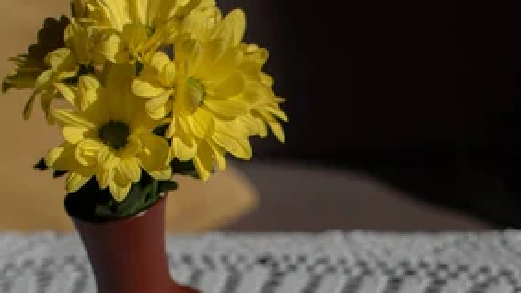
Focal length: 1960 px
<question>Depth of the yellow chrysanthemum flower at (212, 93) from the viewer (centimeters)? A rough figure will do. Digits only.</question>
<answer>74</answer>
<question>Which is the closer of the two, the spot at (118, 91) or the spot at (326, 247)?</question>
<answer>spot at (118, 91)</answer>
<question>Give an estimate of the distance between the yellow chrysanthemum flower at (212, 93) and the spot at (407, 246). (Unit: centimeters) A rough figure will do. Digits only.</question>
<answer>26</answer>
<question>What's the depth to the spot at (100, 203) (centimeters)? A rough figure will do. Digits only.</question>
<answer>78</answer>
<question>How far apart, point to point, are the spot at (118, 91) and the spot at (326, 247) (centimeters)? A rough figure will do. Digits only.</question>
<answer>27</answer>
